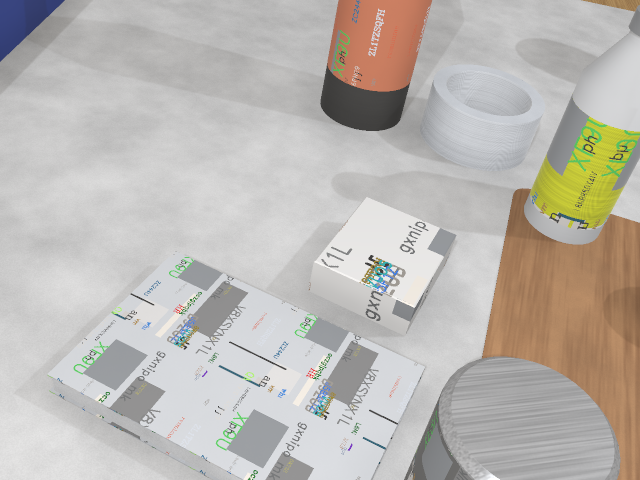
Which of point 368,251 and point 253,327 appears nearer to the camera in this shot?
point 253,327

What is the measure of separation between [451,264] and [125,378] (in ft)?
0.81

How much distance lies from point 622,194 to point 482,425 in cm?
41.8

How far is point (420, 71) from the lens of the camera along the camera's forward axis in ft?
2.47

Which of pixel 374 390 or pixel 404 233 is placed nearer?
pixel 374 390

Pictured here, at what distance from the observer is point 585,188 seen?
53.7 centimetres

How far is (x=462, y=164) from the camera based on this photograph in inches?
24.87

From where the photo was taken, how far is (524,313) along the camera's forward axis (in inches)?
19.80

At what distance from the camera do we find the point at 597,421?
11.76 inches

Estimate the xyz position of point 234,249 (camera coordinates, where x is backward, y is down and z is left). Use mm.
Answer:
(-507, 7, 59)

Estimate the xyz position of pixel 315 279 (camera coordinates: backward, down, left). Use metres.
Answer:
(-0.478, 0.026, 0.003)

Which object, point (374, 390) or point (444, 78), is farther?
point (444, 78)

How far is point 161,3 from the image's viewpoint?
77.8 centimetres

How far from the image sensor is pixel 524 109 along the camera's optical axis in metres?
0.65

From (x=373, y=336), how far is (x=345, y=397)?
0.219ft

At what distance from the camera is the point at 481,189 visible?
2.000ft

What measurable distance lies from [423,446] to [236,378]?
5.17 inches
